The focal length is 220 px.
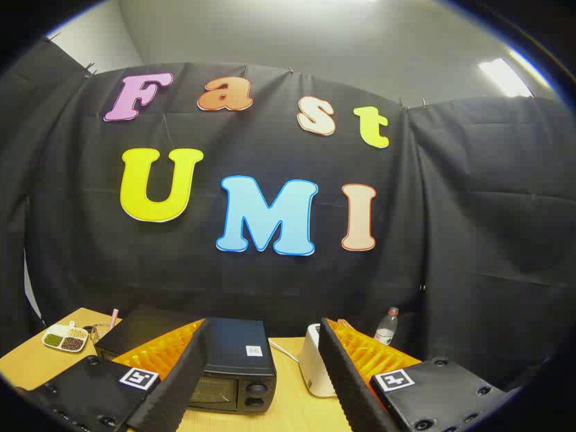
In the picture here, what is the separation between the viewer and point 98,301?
534 millimetres

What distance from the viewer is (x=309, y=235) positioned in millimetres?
768

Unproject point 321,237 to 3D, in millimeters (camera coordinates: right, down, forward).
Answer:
(120, 84, 781)

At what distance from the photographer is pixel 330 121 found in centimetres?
82.3

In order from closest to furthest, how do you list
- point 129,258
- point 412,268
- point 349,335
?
1. point 349,335
2. point 129,258
3. point 412,268

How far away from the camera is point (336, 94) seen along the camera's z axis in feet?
2.787

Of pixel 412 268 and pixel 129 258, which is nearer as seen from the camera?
pixel 129 258

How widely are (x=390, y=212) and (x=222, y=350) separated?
819mm

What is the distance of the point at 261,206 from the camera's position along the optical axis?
72.8cm

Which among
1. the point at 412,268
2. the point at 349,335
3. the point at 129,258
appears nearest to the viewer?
the point at 349,335

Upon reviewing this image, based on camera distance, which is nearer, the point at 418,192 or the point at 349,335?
the point at 349,335

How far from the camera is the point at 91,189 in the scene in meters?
0.554

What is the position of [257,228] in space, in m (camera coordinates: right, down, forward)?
(-0.099, 0.047, 0.721)

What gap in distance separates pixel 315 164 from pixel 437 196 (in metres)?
0.530

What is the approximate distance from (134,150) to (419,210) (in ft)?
3.688

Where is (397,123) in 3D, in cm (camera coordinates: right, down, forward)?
(54.3, -52.4, 90.3)

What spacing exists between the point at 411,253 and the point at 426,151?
20.73 inches

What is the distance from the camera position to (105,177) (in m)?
0.575

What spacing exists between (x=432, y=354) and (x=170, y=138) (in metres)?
1.390

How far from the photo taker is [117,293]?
0.565 meters

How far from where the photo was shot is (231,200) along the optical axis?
703mm

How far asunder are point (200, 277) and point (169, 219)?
0.243m
